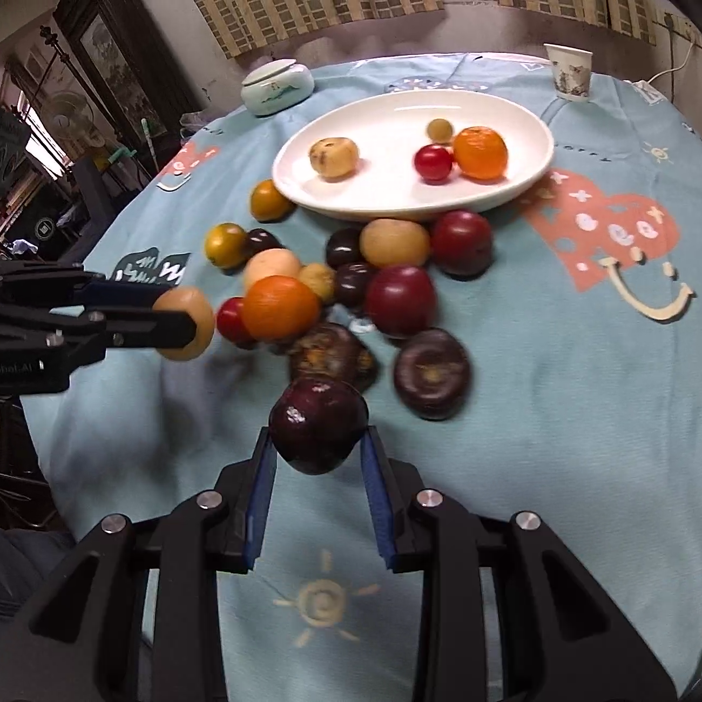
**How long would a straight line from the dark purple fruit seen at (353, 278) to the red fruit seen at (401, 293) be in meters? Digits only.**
0.040

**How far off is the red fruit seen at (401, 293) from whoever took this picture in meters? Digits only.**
0.158

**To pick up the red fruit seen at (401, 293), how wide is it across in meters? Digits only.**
0.036

